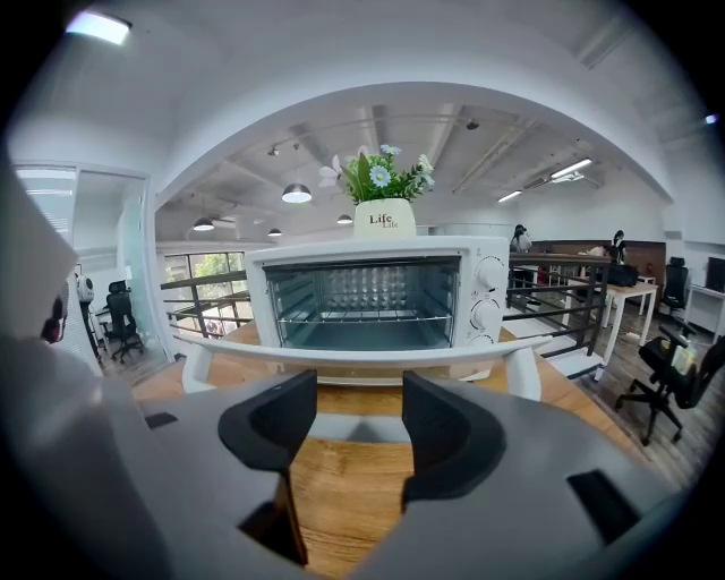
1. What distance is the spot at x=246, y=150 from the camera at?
roughly 8 ft
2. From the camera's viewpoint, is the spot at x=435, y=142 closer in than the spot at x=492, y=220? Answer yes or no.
yes
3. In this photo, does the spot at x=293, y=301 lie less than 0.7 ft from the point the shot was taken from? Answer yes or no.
no
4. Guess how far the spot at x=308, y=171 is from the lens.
roughly 13 ft
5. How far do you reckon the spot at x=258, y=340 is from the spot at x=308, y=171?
roughly 16 ft
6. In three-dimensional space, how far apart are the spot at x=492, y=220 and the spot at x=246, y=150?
roughly 23 ft
